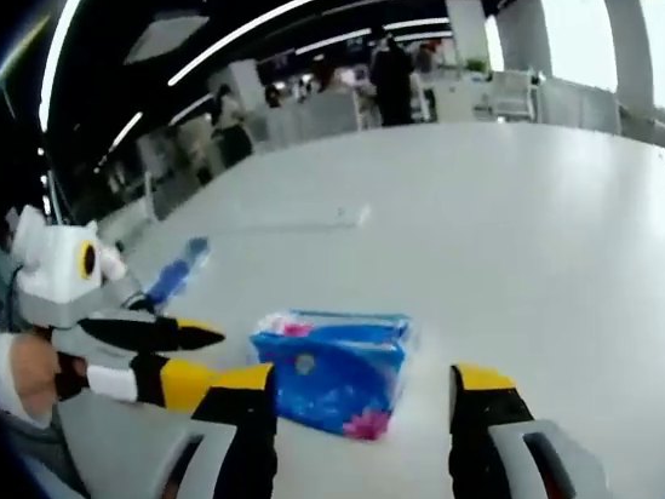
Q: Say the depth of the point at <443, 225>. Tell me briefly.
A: Looking through the camera, the point at <443, 225> is about 30.6 cm away.
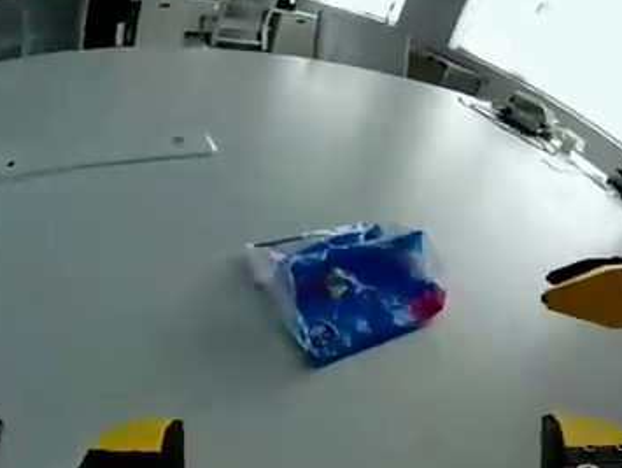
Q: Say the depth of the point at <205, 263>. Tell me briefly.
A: Looking through the camera, the point at <205, 263> is about 25.8 cm away.
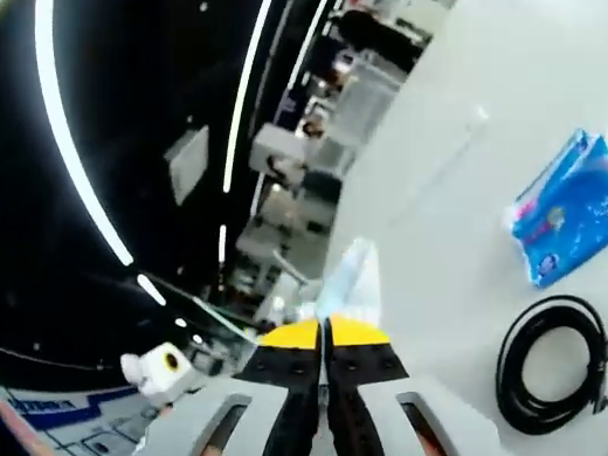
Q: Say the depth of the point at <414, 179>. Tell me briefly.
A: Looking through the camera, the point at <414, 179> is about 47.9 cm away.
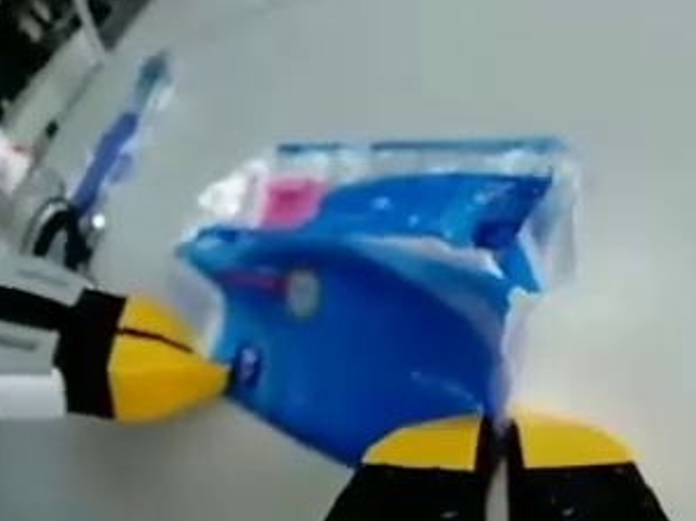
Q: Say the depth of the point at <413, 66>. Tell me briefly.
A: Looking through the camera, the point at <413, 66> is about 21.7 cm away.
